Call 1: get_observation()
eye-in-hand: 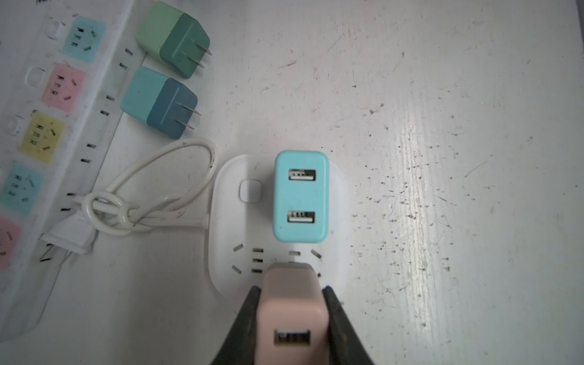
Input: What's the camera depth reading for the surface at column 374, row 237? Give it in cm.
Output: 16.1 centimetres
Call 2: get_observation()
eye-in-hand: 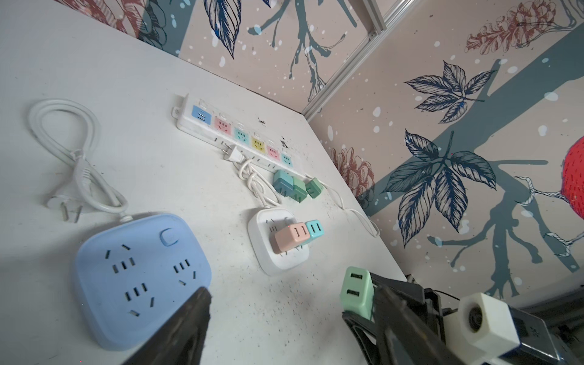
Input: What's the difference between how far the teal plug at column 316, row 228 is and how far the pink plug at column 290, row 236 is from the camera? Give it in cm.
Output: 4.7 centimetres
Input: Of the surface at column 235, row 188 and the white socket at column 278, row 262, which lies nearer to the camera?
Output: the white socket at column 278, row 262
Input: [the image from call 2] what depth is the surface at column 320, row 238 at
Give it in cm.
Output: 46.9 centimetres
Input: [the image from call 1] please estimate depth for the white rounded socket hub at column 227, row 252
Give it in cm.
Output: 14.3 centimetres
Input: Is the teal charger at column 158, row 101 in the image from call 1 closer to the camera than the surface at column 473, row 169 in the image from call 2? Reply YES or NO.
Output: YES
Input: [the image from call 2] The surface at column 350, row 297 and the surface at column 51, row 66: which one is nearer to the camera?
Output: the surface at column 350, row 297
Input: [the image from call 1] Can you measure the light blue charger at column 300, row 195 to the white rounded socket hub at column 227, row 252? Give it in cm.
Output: 8.0 centimetres
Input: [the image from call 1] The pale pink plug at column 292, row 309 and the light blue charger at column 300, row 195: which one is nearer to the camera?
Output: the pale pink plug
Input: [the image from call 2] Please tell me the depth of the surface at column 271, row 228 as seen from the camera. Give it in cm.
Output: 33.3 centimetres
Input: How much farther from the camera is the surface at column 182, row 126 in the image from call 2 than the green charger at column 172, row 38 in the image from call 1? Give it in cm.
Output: 18.8 centimetres
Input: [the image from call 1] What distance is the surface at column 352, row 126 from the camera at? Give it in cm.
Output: 17.2 centimetres
